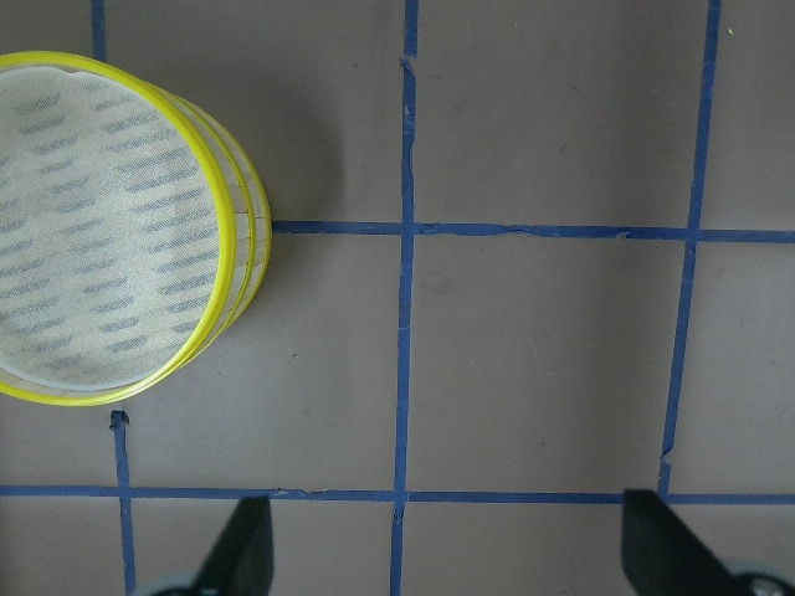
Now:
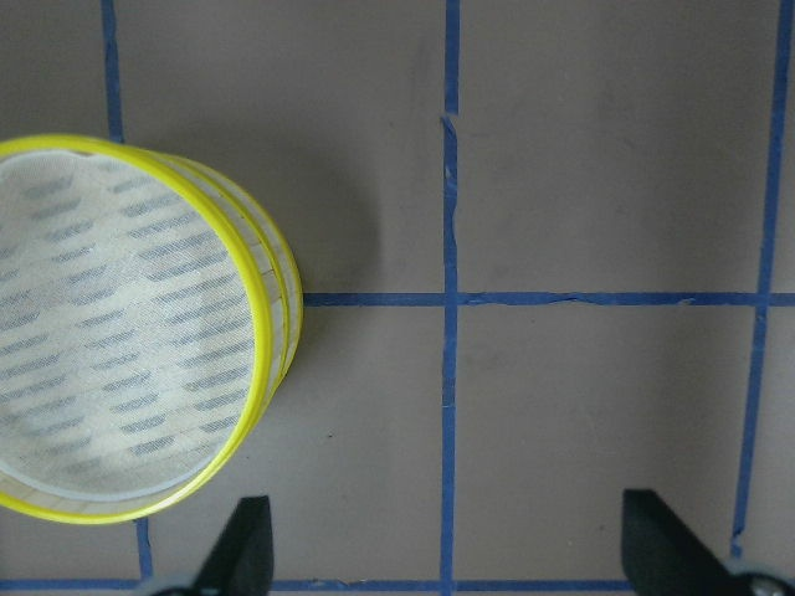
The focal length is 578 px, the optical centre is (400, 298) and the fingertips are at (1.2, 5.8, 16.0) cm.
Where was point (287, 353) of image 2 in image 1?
[253, 269]
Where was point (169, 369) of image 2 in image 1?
[144, 274]
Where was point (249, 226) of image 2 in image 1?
[219, 147]
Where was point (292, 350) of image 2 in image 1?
[260, 271]
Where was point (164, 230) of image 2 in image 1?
[141, 145]
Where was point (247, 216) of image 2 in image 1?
[219, 139]
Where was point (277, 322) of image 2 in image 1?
[240, 232]
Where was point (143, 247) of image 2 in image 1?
[122, 161]
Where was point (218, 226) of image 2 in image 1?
[191, 141]
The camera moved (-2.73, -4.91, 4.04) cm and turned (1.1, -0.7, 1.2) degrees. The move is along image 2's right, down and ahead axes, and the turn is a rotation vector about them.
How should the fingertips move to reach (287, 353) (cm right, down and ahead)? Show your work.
Same point in image 1: (253, 269)
Lens distortion: small
Corrected for the turn = (253, 269) rotated by (-1.1, 0.7, -1.2) degrees = (260, 283)
Disparity in y = 283 - 353 = -70 px
Pixels from centre = 283 - 298 = -15 px
Depth = (focal length * move down - pixels from centre * move ahead) / disparity = (578 * (-4.91) - (-15) * 4.04) / (-70) = (-2837.98 - (-60.6)) / (-70) = -2777.38 / (-70) = 39.7 cm
Right of the camera = (x - centre x) * depth / focal length = (287 - 400) * 39.7 / 578 = -7.8 cm
Down from the camera = (y - centre y) * depth / focal length = (353 - 298) * 39.7 / 578 = 3.8 cm
Offset = (right, down, depth) - fingertips = (-7.8, 3.8, 39.7) - (1.2, 5.8, 16.0) = (-9.0, -2.0, 23.7) cm
Between the fingers? no
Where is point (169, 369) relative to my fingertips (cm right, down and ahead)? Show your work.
Same point in image 1: (144, 274)
Lens distortion: small
Corrected for the turn = (144, 274) rotated by (-1.1, 0.7, -1.2) degrees = (152, 290)
Disparity in y = 290 - 369 = -79 px
Pixels from centre = 290 - 298 = -8 px
Depth = (focal length * move down - pixels from centre * move ahead) / disparity = (578 * (-4.91) - (-8) * 4.04) / (-79) = (-2837.98 - (-32.32)) / (-79) = -2805.66 / (-79) = 35.5 cm
Right of the camera = (x - centre x) * depth / focal length = (169 - 400) * 35.5 / 578 = -14.2 cm
Down from the camera = (y - centre y) * depth / focal length = (369 - 298) * 35.5 / 578 = 4.4 cm
Offset = (right, down, depth) - fingertips = (-14.2, 4.4, 35.5) - (1.2, 5.8, 16.0) = (-15.4, -1.4, 19.5) cm
Between the fingers? no
